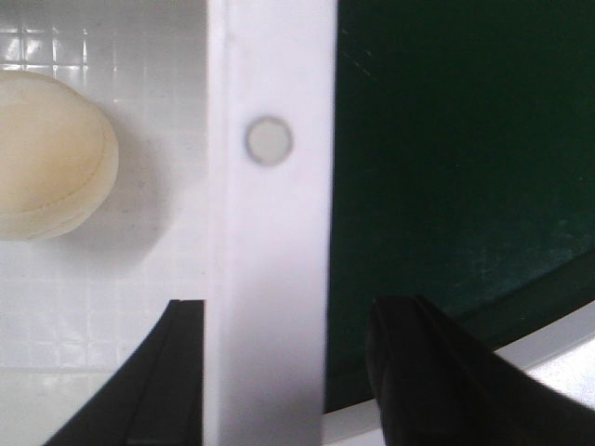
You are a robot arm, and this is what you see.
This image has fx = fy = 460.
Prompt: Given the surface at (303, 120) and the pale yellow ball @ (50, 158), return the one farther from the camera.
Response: The pale yellow ball @ (50, 158)

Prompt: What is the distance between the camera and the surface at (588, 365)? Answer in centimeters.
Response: About 27.7 cm

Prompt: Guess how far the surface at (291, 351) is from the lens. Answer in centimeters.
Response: About 7.2 cm

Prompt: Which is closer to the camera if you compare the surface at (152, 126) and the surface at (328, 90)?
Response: The surface at (328, 90)

